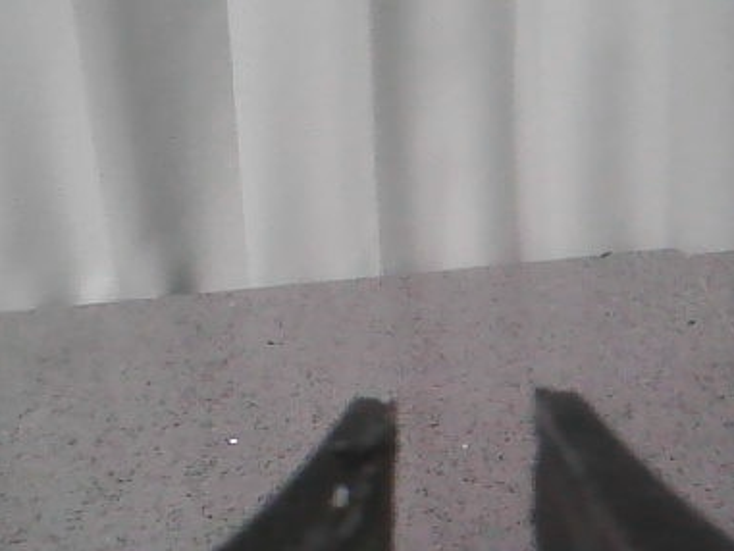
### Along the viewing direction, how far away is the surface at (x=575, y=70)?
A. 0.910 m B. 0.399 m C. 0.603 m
C

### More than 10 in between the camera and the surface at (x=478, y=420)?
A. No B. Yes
B

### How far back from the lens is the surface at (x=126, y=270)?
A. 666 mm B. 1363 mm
A

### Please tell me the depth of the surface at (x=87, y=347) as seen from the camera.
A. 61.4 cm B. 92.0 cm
A

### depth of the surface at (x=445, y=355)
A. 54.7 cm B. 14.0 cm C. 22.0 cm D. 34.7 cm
A

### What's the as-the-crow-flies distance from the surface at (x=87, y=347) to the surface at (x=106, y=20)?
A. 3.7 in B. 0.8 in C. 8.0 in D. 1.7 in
C

